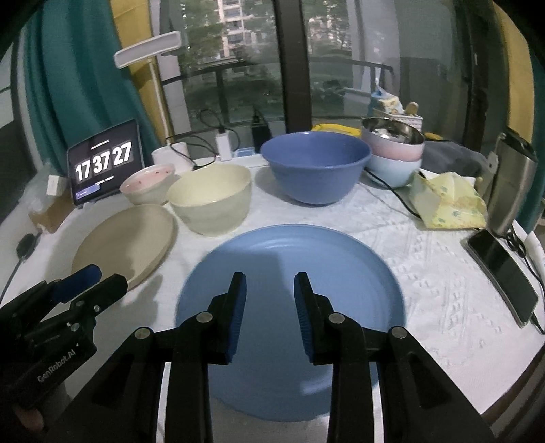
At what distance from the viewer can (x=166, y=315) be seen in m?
0.189

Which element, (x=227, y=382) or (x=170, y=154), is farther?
(x=170, y=154)

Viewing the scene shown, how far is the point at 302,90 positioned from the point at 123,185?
50.5cm

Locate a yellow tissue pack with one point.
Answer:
[449, 201]

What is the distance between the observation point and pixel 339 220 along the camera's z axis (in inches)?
11.15

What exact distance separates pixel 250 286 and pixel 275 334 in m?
0.059

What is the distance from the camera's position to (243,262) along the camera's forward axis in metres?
0.227

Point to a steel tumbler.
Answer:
[510, 184]

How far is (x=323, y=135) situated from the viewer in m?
0.341

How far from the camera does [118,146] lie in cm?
41.7

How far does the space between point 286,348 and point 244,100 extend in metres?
1.991

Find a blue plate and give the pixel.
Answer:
(289,290)

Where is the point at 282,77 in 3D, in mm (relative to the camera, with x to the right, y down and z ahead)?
(37, -416, 497)

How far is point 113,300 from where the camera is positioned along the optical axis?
0.388ft

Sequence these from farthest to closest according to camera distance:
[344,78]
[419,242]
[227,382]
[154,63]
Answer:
[344,78], [154,63], [419,242], [227,382]

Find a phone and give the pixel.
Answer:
(500, 272)

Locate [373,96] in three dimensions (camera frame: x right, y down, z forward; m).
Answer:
(0.245, -0.297, 0.388)

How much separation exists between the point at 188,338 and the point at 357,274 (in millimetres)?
179

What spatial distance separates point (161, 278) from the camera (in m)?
0.230

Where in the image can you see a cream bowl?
(211, 201)

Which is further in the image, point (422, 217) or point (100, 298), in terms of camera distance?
point (422, 217)

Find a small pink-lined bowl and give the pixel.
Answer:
(148,184)

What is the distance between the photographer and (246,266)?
0.225 meters
